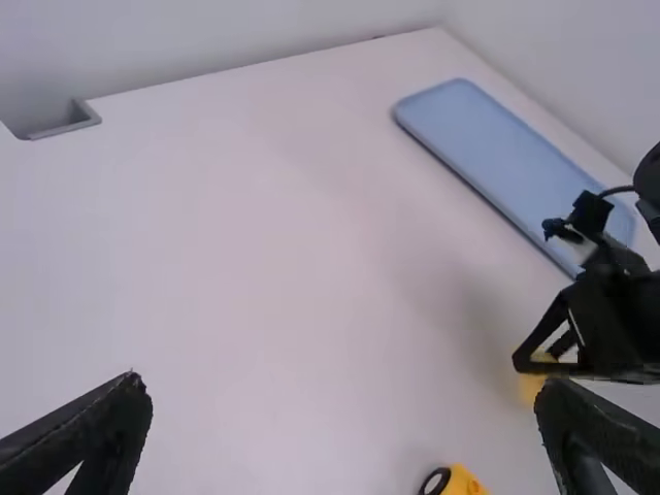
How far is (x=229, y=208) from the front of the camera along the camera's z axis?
1.156ft

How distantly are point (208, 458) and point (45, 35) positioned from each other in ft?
1.151

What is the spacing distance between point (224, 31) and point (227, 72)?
0.045 m

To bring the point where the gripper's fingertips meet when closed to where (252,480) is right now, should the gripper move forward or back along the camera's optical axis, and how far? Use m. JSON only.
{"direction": "forward", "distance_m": 0.145}

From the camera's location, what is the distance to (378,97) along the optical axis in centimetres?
57.5

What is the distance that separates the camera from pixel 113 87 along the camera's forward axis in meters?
0.401

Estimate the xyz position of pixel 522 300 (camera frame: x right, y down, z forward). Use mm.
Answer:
(199, 53, 435)

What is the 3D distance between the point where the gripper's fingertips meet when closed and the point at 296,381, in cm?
20.2

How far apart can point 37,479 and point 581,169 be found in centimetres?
78.1

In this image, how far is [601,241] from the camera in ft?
0.987

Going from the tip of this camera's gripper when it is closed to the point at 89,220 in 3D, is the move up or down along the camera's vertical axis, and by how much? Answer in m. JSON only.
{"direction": "up", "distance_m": 0.058}

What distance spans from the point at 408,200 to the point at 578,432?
0.393 meters

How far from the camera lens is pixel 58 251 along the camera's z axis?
27.4cm

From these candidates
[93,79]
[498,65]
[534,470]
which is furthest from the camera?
[498,65]

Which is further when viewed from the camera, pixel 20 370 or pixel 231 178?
pixel 231 178

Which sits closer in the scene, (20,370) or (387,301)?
(20,370)

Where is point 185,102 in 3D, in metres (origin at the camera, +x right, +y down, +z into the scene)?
(-0.159, -0.153, 0.413)

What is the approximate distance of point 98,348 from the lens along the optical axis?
24.9cm

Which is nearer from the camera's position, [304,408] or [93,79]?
[304,408]

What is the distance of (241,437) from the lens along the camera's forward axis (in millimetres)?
251

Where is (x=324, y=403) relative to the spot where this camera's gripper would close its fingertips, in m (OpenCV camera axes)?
(-0.011, 0.073, 0.190)

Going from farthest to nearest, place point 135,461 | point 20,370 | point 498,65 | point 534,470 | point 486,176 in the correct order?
point 498,65 → point 486,176 → point 534,470 → point 20,370 → point 135,461

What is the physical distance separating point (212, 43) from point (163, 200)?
0.780 feet

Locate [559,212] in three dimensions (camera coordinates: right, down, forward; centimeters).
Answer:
(30.5, -5.3, 55.4)

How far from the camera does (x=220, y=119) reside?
41.8cm

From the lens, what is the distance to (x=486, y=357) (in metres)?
0.368

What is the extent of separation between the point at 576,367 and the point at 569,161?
0.508 metres
